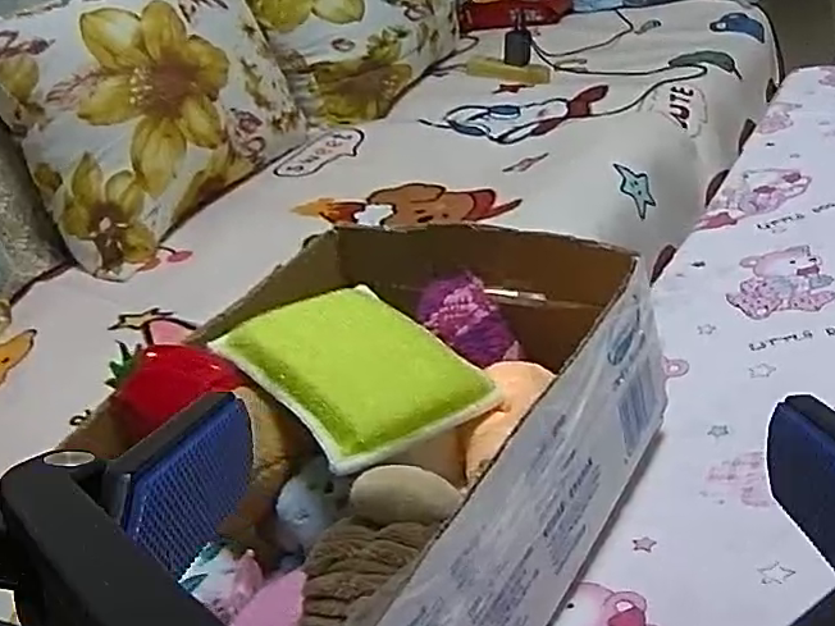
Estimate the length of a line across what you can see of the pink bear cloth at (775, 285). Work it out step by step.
Physical span ≈ 6.0 cm
Endpoints: (725, 295), (827, 275)
Apparent span = √((827 - 725)² + (295 - 275)²) = 104 px
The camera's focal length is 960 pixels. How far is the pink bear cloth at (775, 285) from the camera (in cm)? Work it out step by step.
Depth = focal length · physical span / apparent span = 960 · 6.0 / 104 = 55.4 cm
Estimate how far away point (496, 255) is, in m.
0.443
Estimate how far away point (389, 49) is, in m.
1.417
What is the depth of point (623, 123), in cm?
115.4
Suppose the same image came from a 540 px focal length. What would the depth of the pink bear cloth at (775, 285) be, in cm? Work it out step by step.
Depth = focal length · physical span / apparent span = 540 · 6.0 / 104 = 31.2 cm
